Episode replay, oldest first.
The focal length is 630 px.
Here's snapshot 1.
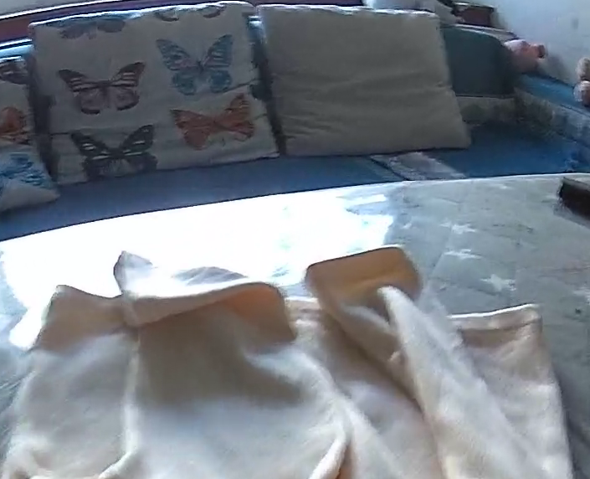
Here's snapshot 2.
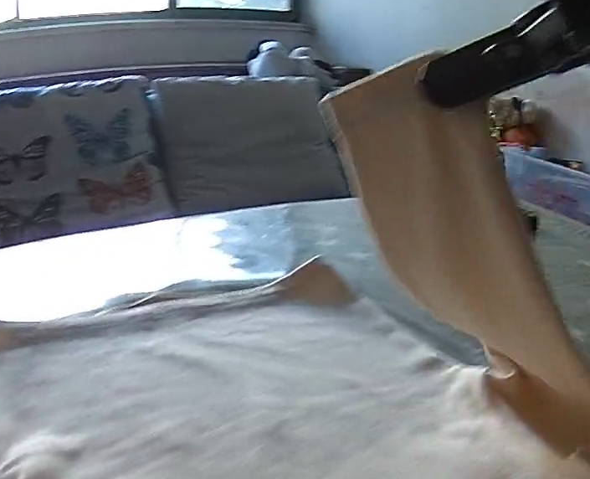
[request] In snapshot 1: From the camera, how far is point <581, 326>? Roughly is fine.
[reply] Approx. 36 cm
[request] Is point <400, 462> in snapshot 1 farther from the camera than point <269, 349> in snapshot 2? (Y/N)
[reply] N
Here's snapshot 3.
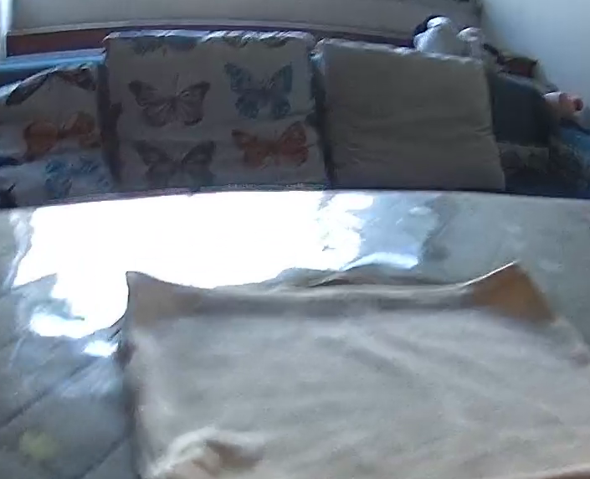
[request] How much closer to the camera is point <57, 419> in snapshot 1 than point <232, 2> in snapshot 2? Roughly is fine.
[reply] 273 cm
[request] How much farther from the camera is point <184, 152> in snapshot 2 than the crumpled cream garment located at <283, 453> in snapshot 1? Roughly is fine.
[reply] 173 cm
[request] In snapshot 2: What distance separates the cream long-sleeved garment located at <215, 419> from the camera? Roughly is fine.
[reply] Approx. 31 cm
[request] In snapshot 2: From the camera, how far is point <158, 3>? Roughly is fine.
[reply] Approx. 277 cm
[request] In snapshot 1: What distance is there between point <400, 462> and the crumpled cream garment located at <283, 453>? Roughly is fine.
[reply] Approx. 5 cm
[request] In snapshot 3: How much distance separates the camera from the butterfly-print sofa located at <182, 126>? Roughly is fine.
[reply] Approx. 173 cm
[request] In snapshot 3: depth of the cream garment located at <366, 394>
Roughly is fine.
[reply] Approx. 31 cm
